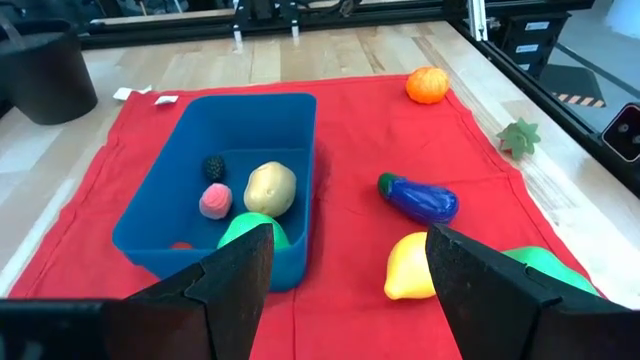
Prompt: Would translating the tan potato in the image's +x direction increase its horizontal distance from the gripper?
Options: Yes | No
Response: No

Prompt: The tan potato is the target. Which way does the purple eggplant have to move in the image to reach it, right or left?
Options: left | right
Response: left

Prompt: Would the fingertips end up beyond the purple eggplant if the gripper moved forward exactly 200 mm?
Options: No | Yes
Response: Yes

